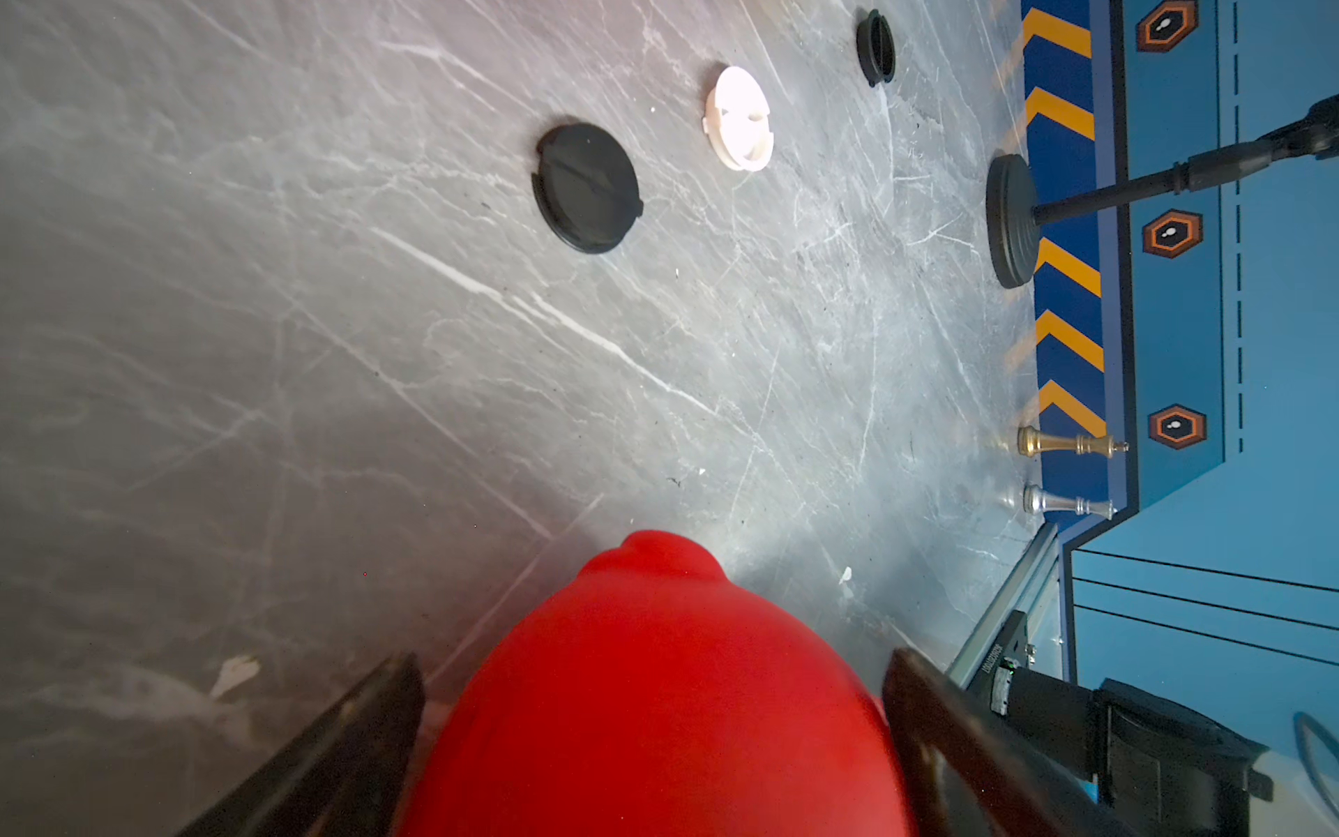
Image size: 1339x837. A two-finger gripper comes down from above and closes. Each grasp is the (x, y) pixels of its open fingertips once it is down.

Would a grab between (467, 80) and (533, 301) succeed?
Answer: No

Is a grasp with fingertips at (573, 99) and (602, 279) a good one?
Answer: Yes

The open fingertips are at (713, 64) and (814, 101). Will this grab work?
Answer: No

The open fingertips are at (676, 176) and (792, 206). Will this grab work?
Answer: No

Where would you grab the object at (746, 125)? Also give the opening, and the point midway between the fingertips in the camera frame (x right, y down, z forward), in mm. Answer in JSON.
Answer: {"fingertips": [[704, 44], [759, 199]], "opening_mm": 57, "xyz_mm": [32, -108, 190]}

